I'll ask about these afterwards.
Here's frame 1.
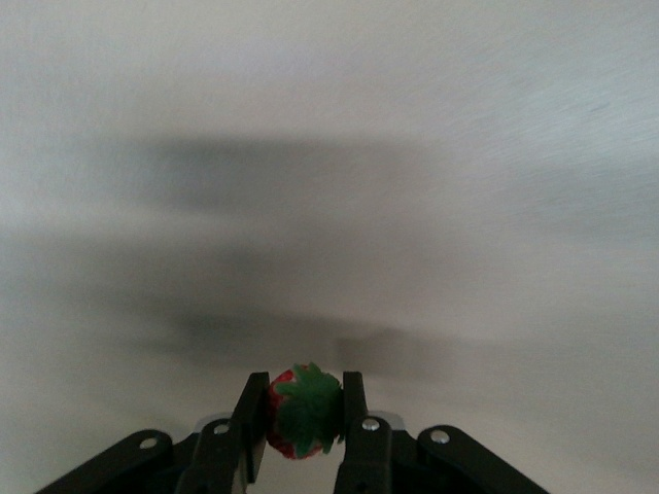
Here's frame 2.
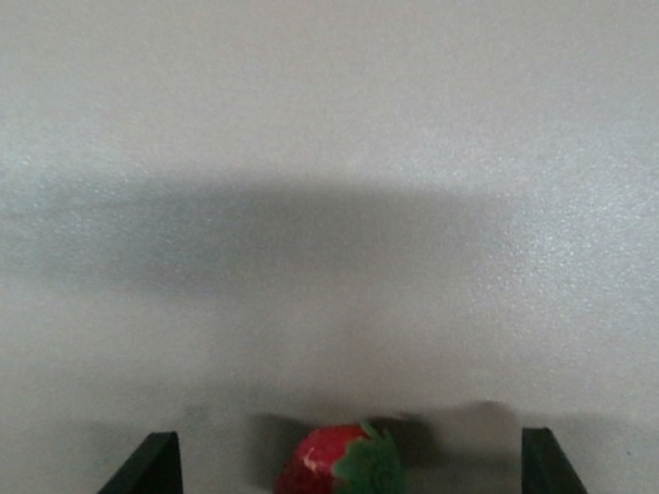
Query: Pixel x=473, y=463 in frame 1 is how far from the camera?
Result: 0.097 meters
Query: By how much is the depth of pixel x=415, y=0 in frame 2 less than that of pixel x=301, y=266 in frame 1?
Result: 0.035 meters
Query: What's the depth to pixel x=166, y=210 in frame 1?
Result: 0.204 meters
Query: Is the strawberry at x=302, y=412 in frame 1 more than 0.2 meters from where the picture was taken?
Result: nope
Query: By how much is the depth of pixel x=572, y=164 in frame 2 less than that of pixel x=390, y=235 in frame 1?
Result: 0.028 meters
